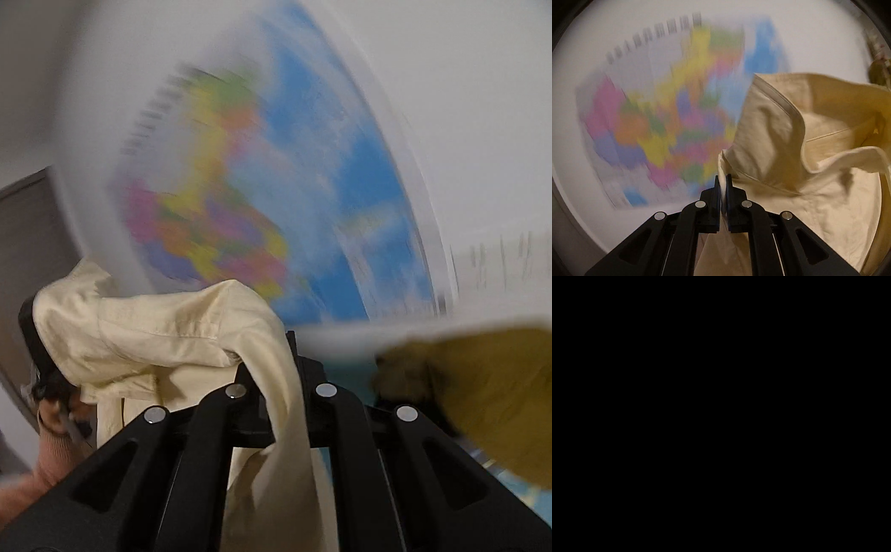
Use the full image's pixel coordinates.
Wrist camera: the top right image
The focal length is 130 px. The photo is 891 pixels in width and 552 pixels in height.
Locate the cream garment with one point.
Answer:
(796, 148)

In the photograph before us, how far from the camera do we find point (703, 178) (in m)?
0.41

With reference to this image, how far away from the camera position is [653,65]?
1.001ft

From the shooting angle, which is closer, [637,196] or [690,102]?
[690,102]

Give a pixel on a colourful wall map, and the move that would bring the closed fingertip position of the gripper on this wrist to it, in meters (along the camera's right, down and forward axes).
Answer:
(662, 119), offset (-0.177, -0.116, 0.223)

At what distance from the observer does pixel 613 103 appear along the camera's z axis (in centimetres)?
32.0

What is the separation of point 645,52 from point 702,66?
211mm

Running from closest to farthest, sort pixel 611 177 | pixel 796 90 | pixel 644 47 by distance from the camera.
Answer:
pixel 796 90
pixel 644 47
pixel 611 177

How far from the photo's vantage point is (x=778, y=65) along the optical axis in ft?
1.09

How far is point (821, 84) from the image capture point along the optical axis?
0.437ft

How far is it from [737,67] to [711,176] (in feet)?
1.14

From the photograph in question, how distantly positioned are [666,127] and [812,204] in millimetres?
397

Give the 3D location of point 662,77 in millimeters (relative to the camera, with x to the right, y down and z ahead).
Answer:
(-176, -204, 321)

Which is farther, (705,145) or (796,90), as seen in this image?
(705,145)

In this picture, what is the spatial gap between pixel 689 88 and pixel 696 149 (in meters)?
0.18

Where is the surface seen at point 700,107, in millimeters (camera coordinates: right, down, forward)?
(-60, -111, 354)

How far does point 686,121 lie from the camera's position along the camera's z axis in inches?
14.24

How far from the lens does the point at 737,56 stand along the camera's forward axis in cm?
32.1

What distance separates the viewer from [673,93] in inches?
13.26
